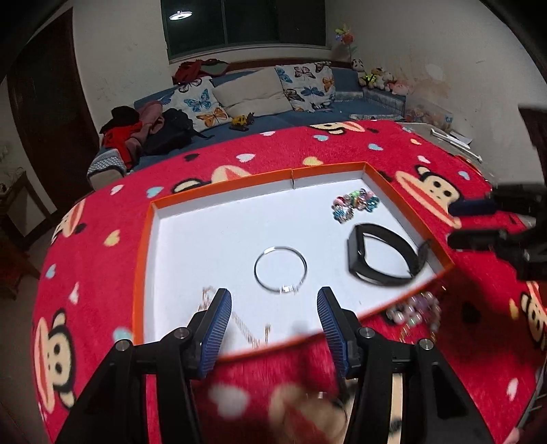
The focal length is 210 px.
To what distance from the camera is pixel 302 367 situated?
140mm

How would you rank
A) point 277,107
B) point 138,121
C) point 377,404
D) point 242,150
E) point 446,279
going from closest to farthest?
point 377,404 → point 446,279 → point 242,150 → point 138,121 → point 277,107

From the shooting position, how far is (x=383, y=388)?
47mm

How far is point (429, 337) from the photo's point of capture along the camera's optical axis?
0.141 metres

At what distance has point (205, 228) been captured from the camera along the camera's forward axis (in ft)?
0.764

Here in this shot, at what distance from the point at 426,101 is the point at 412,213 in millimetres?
1985

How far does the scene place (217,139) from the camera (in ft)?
3.799

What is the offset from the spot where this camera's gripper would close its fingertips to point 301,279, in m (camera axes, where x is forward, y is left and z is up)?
(0.058, -0.025, -0.004)

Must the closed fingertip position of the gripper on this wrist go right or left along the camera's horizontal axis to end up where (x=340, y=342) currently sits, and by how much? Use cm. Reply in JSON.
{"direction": "right", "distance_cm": 2.7}

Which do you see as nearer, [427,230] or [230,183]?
[427,230]

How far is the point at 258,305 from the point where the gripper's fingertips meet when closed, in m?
0.052

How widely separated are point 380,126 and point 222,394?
2.011 feet

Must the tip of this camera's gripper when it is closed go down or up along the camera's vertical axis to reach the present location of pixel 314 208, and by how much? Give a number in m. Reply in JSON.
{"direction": "up", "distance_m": 0.070}

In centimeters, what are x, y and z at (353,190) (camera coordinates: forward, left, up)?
(27.0, -10.9, 6.4)

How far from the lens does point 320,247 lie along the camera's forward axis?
0.694 ft

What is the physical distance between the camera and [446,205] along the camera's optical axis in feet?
0.844

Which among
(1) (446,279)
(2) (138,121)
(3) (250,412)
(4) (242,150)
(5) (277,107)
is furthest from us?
(5) (277,107)

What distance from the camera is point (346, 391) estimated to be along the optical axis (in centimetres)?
12.3

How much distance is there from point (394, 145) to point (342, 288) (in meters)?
0.376

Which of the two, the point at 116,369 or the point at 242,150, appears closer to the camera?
the point at 116,369

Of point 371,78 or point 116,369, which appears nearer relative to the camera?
point 116,369

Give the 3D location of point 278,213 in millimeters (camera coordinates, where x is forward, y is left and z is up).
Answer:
(244, -5, 28)

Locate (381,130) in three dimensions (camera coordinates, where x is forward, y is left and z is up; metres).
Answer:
(0.425, -0.266, 0.265)

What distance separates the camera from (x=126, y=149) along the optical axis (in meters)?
0.929

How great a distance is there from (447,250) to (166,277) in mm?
338

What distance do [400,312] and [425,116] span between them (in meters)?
1.938

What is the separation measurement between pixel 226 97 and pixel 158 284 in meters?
1.632
